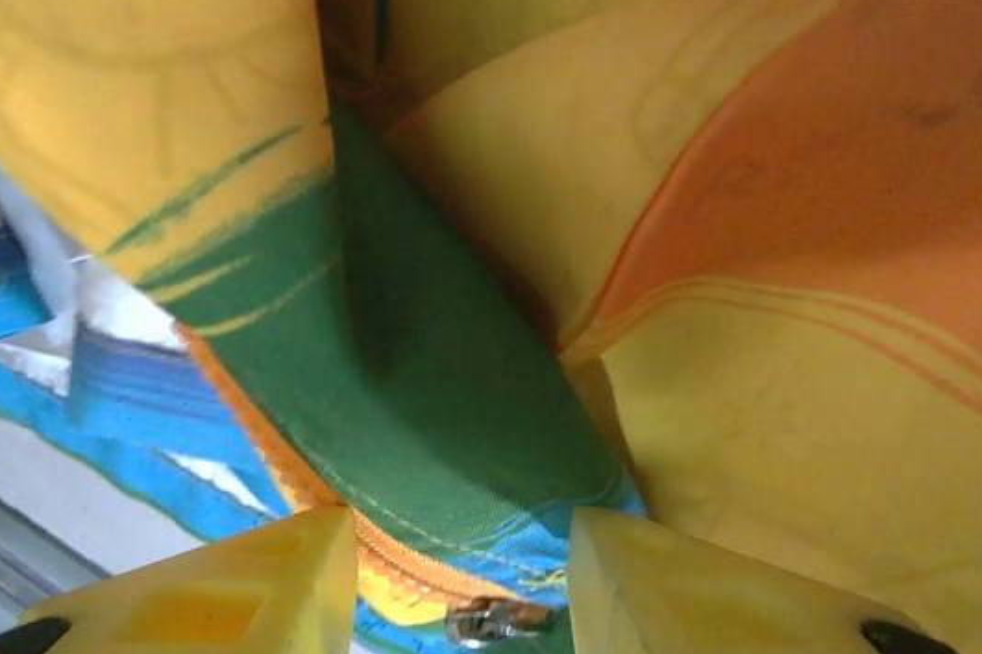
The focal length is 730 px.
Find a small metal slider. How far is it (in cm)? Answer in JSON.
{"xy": [494, 621], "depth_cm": 12.4}
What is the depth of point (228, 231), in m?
0.068
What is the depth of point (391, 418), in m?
0.081
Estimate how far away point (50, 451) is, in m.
0.204
